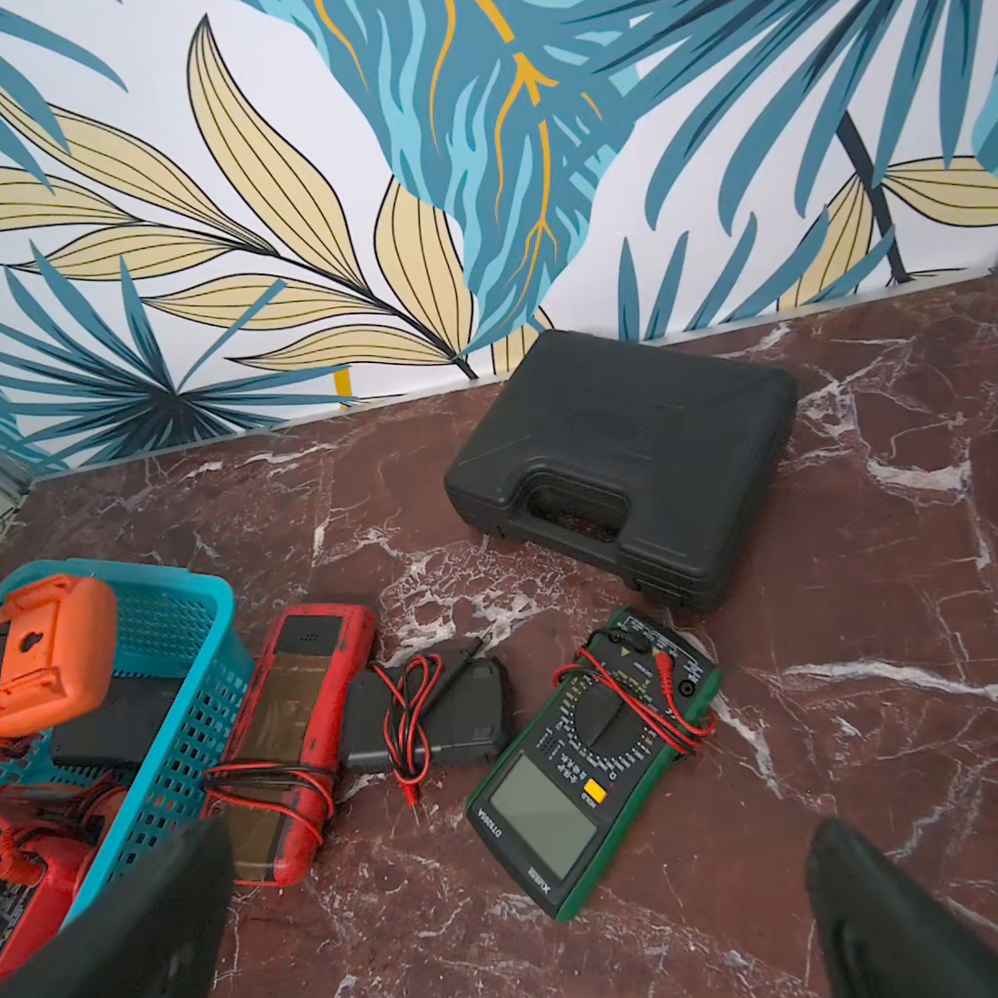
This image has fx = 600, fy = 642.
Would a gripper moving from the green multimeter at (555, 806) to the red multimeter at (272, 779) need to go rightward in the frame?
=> No
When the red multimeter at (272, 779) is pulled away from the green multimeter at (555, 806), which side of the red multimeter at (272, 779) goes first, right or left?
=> Left
